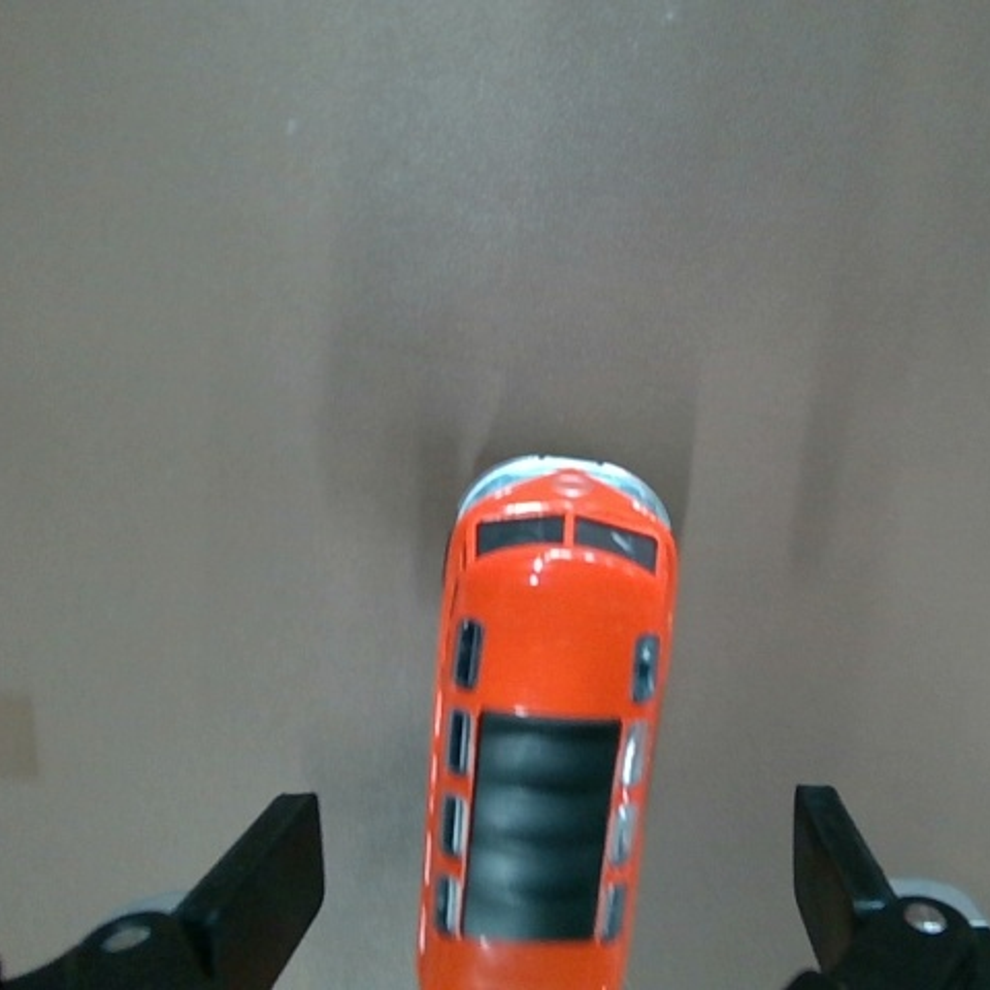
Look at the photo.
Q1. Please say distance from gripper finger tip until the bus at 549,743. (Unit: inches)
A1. 0.8 inches.

